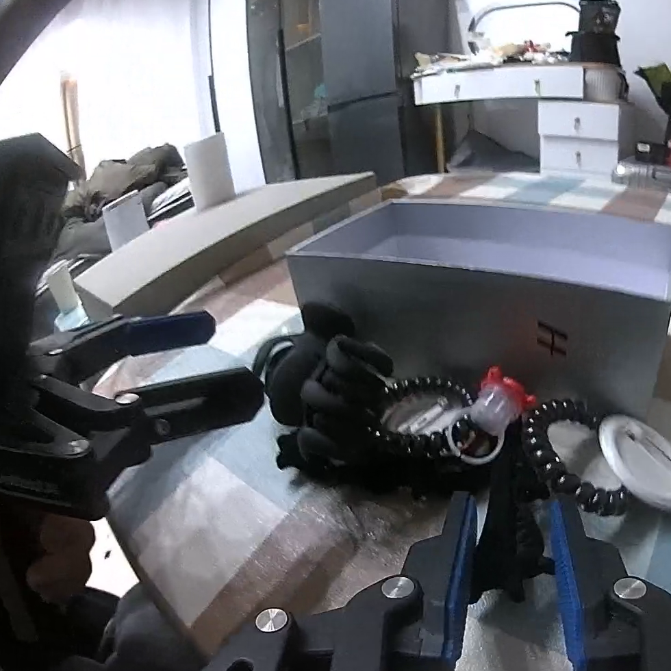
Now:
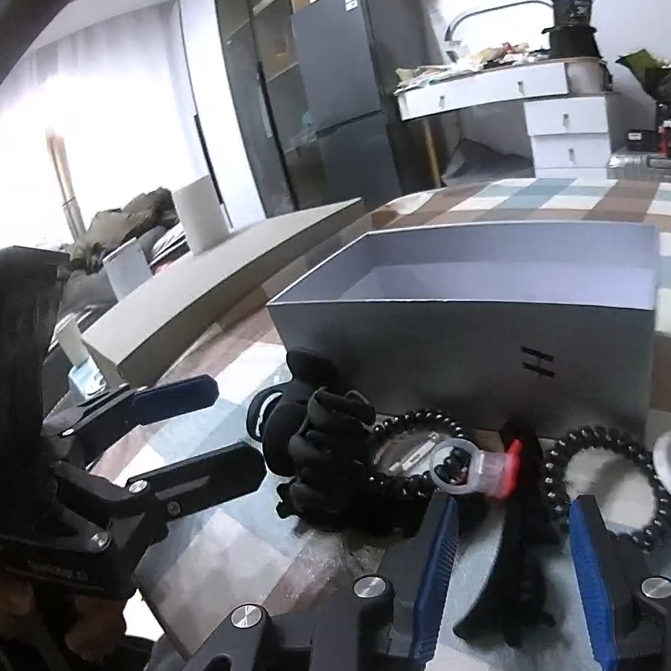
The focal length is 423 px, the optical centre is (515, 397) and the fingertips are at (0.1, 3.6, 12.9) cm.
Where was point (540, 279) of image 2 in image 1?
[561, 260]
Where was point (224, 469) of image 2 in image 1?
[221, 393]
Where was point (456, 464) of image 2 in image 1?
[465, 428]
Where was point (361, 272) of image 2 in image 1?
[381, 237]
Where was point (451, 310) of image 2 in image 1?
[473, 279]
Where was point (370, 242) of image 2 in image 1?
[393, 210]
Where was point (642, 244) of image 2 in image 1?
[660, 241]
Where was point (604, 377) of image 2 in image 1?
[615, 361]
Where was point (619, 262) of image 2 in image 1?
[637, 254]
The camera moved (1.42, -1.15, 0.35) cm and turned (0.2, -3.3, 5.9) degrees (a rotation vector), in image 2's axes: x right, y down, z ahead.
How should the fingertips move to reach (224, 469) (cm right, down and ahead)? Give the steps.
Same point in image 1: (221, 393)
Lens distortion: too large to triangulate
Depth ≈ 11.7 cm
Right of the camera ≈ -9.9 cm
Down from the camera ≈ 2.4 cm
From the fingertips = (right, down, depth) − fingertips = (-9.9, 2.4, 11.7) − (0.1, 3.6, 12.9) = (-10.0, -1.2, -1.2) cm
Between the fingers? no
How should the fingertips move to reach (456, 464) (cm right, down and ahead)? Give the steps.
Same point in image 1: (465, 428)
Lens distortion: small
Without the rotation = (465, 428) rotated by (-0.2, 3.3, -5.9) degrees = (493, 433)
Disparity in x = 493 − 456 = 37 px
Pixels from centre = 493 − 515 = -22 px
Depth = (focal length × move right − pixels from centre × move ahead) / disparity = (423 × 1.42 − (-22) × 0.35) / 37 = (600.66 − (-7.7)) / 37 = 608.36 / 37 = 16.4 cm
Right of the camera = (x − centre x) × depth / focal length = (456 − 515) × 16.4 / 423 = -2.3 cm
Down from the camera = (y − centre y) × depth / focal length = (464 − 397) × 16.4 / 423 = 2.6 cm
From the fingertips = (right, down, depth) − fingertips = (-2.3, 2.6, 16.4) − (0.1, 3.6, 12.9) = (-2.4, -1.0, 3.5) cm
Between the fingers? no
